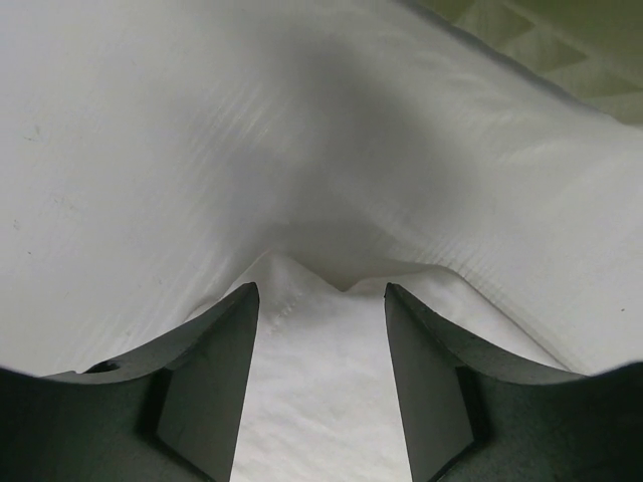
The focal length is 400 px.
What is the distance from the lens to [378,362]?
0.18 meters

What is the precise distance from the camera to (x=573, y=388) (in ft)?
0.13

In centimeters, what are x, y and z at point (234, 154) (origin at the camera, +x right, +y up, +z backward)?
(-3.5, 4.1, -16.6)

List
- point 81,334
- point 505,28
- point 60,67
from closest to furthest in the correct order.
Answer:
point 505,28 < point 60,67 < point 81,334

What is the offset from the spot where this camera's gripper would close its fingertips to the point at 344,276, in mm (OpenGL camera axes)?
(13, 6, -24)

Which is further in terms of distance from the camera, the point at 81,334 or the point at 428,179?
the point at 81,334

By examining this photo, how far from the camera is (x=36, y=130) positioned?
0.559 ft

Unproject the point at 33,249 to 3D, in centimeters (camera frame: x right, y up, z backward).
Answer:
(-13.3, 0.1, -18.4)

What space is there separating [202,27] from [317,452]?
0.640ft

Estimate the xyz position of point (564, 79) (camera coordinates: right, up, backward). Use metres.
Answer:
(0.093, 0.065, -0.146)

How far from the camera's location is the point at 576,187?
0.513 feet

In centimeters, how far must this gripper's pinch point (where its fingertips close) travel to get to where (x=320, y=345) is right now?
3.9

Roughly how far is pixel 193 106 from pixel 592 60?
15.4cm

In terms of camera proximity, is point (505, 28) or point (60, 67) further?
point (60, 67)

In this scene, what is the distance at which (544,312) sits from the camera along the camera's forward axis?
0.17m

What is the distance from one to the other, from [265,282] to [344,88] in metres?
0.09

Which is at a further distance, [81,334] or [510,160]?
[81,334]

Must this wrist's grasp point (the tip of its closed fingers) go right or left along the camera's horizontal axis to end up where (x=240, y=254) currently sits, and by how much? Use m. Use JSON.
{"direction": "left", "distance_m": 0.033}

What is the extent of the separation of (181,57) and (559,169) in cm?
15.8

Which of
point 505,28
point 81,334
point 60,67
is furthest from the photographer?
point 81,334

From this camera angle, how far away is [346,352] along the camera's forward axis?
178mm

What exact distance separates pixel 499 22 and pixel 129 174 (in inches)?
6.30

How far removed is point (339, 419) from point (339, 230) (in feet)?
0.29

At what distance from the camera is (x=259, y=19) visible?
0.502 feet

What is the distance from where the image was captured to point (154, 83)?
162 mm

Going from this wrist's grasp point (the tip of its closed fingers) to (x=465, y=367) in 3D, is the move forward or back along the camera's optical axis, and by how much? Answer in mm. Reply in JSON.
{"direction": "back", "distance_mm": 77}

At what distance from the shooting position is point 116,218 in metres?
0.18
